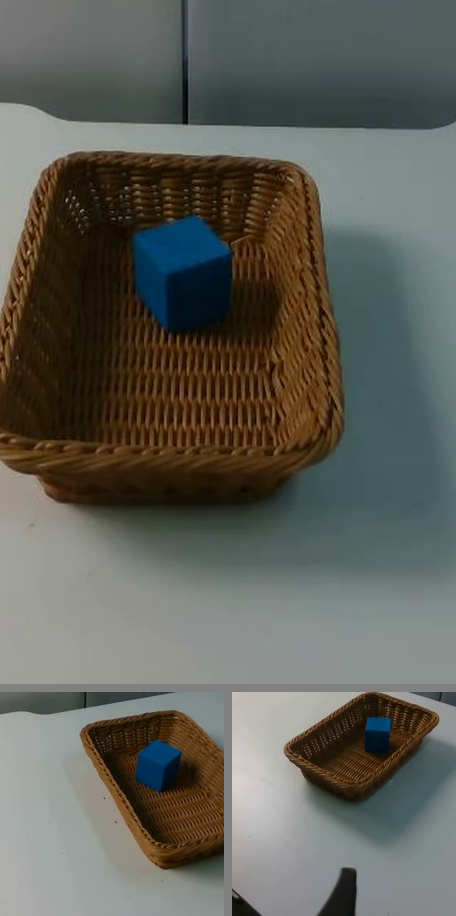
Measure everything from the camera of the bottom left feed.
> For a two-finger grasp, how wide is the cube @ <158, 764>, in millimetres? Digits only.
73
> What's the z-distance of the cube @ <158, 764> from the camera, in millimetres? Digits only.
542
